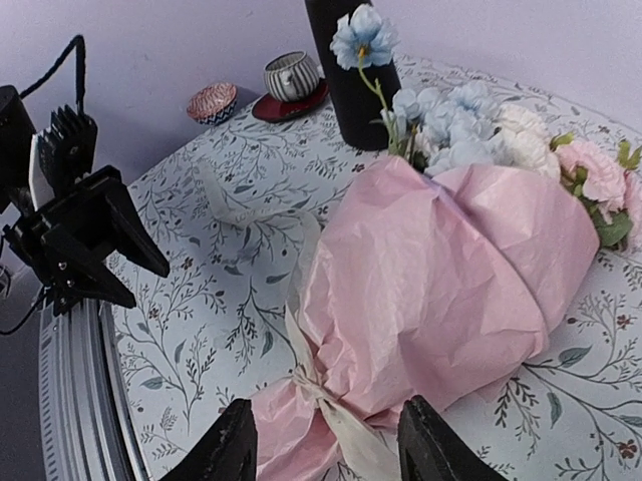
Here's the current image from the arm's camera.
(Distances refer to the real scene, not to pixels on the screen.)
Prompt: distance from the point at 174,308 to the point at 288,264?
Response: 14.7 centimetres

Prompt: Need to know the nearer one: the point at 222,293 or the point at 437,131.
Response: the point at 437,131

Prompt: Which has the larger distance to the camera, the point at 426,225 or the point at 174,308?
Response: the point at 174,308

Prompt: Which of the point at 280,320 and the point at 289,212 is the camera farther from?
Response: the point at 289,212

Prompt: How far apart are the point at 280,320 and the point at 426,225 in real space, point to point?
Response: 18.5 centimetres

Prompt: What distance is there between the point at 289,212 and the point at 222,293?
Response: 12.6 centimetres

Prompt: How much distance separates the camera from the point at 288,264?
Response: 35.9 centimetres

